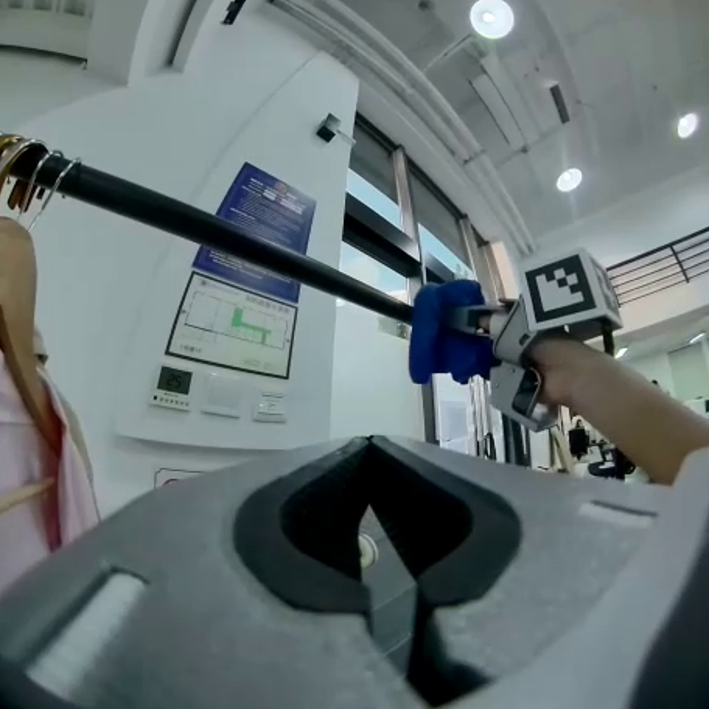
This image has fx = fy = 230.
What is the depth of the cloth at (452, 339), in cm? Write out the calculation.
Physical size ≈ 11.8 cm
Edges: (450, 282), (454, 380)
Size in pixels = √((454 - 450)² + (380 - 282)²) = 98 px
Distance = focal length · physical size / size in pixels = 230 · 11.8 / 98 = 27.7 cm
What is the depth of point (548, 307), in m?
0.166
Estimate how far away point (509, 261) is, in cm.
390.2
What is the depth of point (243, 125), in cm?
68.2
